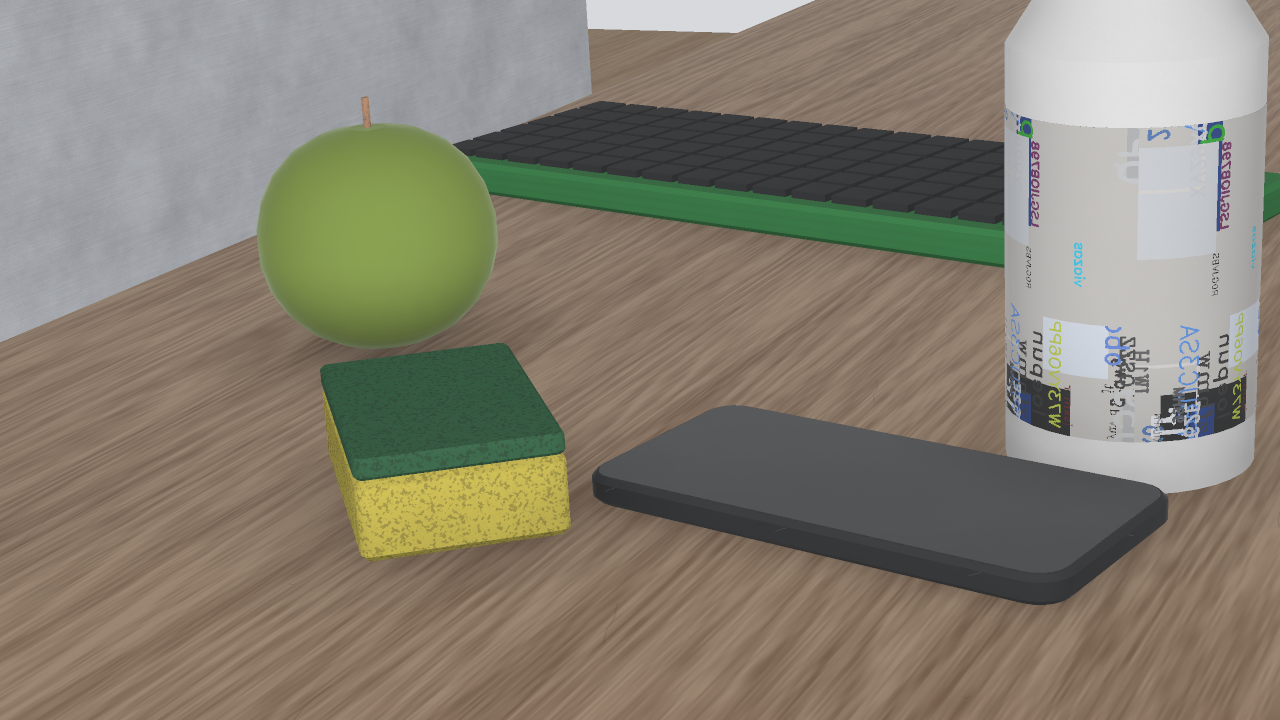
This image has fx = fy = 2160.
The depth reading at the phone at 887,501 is 0.565 metres.
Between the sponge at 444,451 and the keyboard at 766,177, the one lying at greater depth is the keyboard.
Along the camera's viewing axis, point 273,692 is 0.496 metres out.
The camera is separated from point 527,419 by 0.578 metres.
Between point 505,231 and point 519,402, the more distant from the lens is point 505,231.
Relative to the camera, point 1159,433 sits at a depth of 0.575 metres.
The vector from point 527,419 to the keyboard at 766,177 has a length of 0.327 metres.
